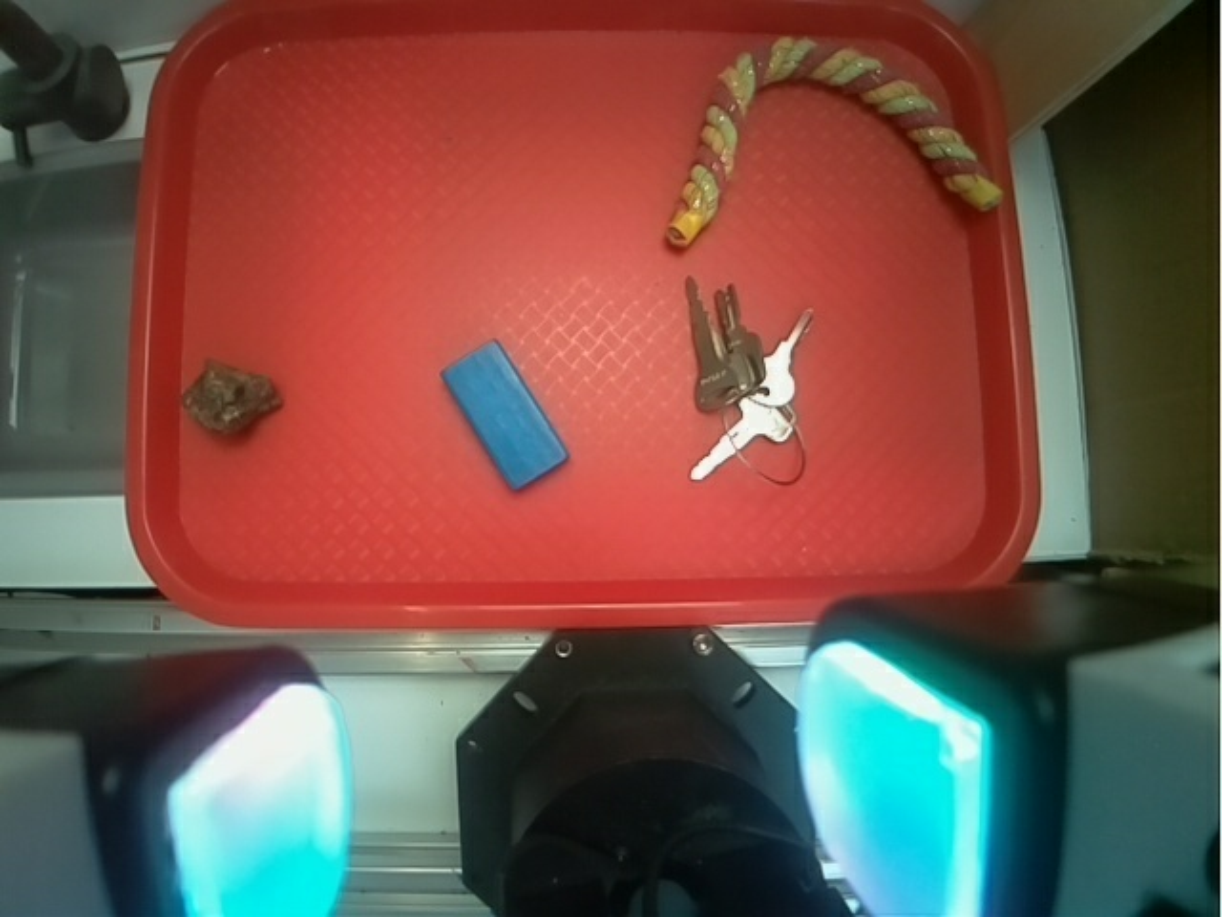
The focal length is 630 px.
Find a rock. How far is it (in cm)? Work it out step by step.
Pixel: (233, 398)
Opposite edges: (187, 389), (269, 413)
Span in pixels = √((269 − 187)² + (413 − 389)²) = 85 px
Real span ≈ 3.5 cm
Depth = focal length × real span / span in pixels = 630 × 3.5 / 85 = 25.9 cm
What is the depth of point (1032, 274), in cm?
29.7
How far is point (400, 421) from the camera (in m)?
0.285
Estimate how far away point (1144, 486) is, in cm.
26.8
